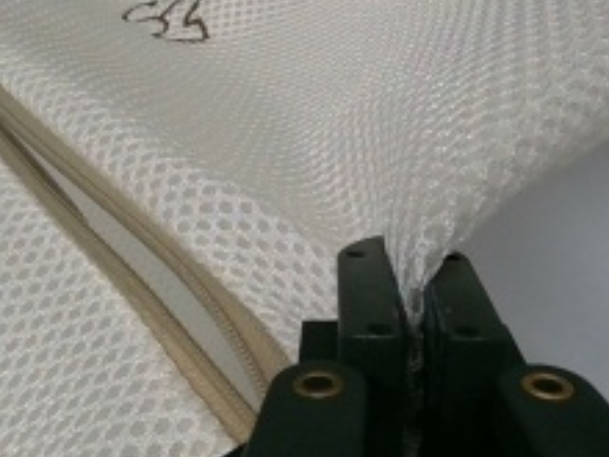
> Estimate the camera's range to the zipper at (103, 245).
14.4cm
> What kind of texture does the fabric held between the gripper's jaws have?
An open mesh with small holes
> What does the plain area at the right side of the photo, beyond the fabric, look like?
It is a smooth, plain, pale grey area.
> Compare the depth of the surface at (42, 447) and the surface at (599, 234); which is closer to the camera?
the surface at (42, 447)
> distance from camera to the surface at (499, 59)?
13.4cm
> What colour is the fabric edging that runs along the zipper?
The edging along the zipper is tan.
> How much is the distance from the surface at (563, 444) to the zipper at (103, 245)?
11.4cm
